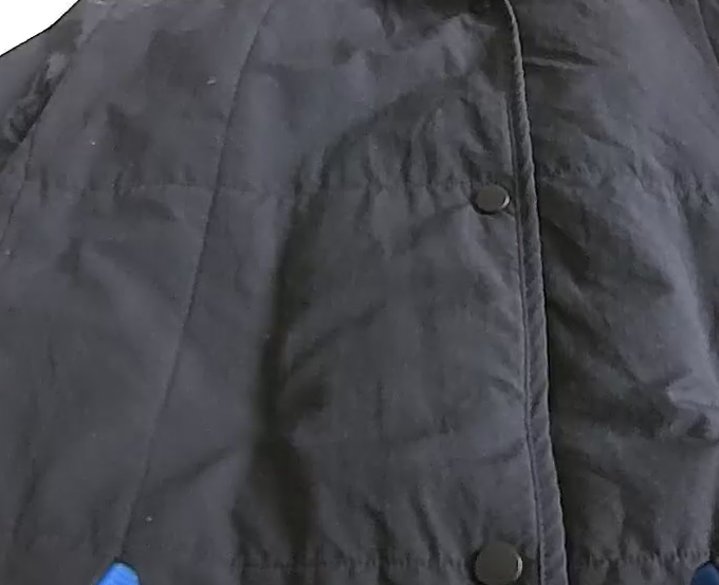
Looking through the camera, the point at <187, 227> is about 29.2 centimetres away.
The camera sees the point at <539, 234> at a depth of 26.8 centimetres.
The point at <72, 71> lies at a distance from the point at <102, 202> of about 11.9 centimetres.
The point at <102, 202> appears at a camera distance of 30.2 centimetres.
Along the camera's viewing axis, the point at <104, 207> is 29.9 centimetres out.
Measured in 3D, the distance from the point at <423, 253> to the point at <104, 207> is 15.6 centimetres.
Measured from the camera, the point at <423, 253> is 27.1 centimetres away.
